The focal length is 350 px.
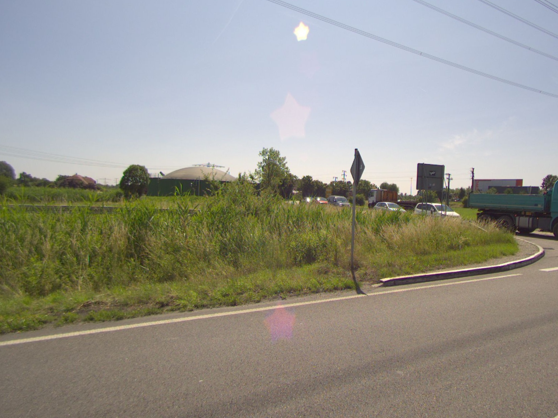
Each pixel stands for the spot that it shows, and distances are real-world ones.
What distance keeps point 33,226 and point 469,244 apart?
41.9 ft

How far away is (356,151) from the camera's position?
7912 mm

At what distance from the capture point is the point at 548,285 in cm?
703

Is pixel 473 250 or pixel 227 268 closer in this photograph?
pixel 227 268

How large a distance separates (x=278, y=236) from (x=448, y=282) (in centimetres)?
445

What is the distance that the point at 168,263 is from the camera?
7.55m

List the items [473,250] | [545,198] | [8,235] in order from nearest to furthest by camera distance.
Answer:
[8,235], [473,250], [545,198]

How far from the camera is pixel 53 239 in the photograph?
7.46m

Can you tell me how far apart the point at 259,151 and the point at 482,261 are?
207 feet

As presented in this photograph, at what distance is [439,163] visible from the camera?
2222 cm

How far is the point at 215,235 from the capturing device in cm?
967

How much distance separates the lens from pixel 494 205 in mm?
22207

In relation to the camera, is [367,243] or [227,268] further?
[367,243]

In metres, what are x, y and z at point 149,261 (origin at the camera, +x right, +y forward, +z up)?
(-2.80, 7.88, -1.11)

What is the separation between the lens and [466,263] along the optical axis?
9.00m

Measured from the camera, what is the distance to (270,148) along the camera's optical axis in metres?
70.3

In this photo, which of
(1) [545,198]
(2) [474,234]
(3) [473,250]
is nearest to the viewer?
(3) [473,250]

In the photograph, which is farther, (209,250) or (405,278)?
(209,250)

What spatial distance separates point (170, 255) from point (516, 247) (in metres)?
12.5

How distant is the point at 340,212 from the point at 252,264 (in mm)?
4658

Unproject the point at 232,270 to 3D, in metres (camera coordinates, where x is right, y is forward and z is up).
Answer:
(-1.02, 7.92, -1.32)

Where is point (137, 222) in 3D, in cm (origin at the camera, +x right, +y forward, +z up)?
(-318, 817, -30)

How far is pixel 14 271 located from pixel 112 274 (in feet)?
5.16
